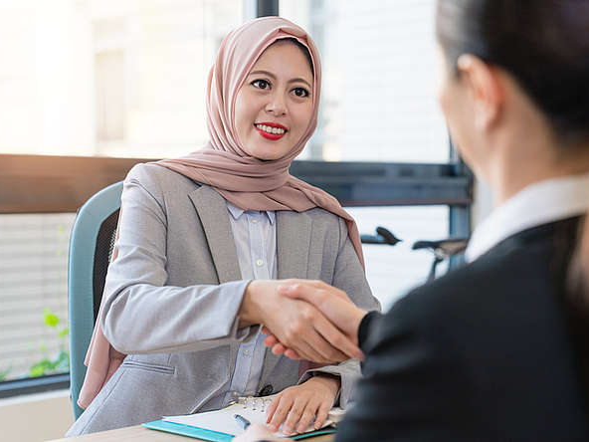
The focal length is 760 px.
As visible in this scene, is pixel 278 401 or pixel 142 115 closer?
pixel 278 401

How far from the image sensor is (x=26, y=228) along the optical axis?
248 cm

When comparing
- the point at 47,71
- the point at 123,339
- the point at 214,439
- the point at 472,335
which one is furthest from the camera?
the point at 47,71

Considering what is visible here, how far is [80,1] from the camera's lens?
2540 millimetres

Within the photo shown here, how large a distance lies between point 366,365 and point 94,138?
2.04 metres

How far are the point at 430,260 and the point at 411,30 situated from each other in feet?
3.84

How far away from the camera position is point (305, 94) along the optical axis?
67.9 inches

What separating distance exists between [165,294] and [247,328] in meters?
0.17

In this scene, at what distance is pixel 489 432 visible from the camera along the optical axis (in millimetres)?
612

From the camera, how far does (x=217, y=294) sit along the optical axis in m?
1.18

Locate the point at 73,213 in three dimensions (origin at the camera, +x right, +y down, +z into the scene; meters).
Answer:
(-0.73, -0.02, 2.51)

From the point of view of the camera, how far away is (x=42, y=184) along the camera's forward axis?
7.85 ft

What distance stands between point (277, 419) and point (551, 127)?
0.69 m

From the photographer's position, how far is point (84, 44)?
8.32ft

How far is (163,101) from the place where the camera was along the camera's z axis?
9.06 ft

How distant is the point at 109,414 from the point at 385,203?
7.22 feet

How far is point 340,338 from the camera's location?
115 centimetres

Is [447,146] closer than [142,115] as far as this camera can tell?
No

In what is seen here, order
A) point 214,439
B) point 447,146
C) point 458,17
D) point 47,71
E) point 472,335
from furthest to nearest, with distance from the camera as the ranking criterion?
point 447,146
point 47,71
point 214,439
point 458,17
point 472,335

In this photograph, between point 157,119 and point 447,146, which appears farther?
point 447,146

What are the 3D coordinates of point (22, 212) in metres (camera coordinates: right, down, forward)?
(-0.84, -0.03, 2.37)

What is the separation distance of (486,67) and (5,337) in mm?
2202

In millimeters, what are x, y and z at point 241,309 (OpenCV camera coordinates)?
(-82, 135, 1170)
